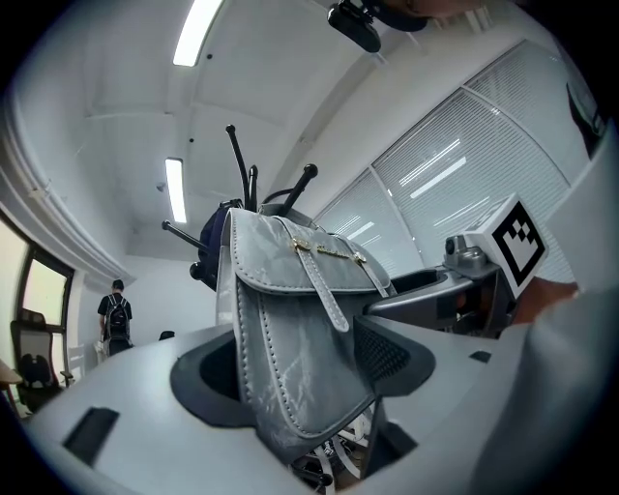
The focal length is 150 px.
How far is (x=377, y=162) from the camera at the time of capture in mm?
1118

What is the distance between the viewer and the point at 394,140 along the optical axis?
0.954 m

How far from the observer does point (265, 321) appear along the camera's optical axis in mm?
72

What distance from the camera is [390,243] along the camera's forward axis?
102.3cm

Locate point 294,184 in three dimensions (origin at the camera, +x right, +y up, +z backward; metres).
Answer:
(-0.247, 1.049, -2.291)

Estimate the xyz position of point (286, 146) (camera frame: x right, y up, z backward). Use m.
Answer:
(-0.316, 1.411, -1.785)

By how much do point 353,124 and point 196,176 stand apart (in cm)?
233.5

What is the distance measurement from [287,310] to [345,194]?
149.0 cm

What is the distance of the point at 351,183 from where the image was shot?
4.315ft

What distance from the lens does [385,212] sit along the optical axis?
3.499 ft

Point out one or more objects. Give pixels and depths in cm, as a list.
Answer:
- bag (291,328): 7.6 cm

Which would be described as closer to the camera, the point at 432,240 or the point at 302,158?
the point at 432,240

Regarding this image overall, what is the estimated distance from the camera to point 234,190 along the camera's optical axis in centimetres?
232.8

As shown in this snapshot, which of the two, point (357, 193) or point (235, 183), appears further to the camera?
point (235, 183)

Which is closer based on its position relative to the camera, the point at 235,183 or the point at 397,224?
the point at 397,224

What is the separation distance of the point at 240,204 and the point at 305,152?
7.042ft

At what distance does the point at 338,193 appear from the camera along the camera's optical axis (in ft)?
4.683

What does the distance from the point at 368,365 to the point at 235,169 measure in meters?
2.598
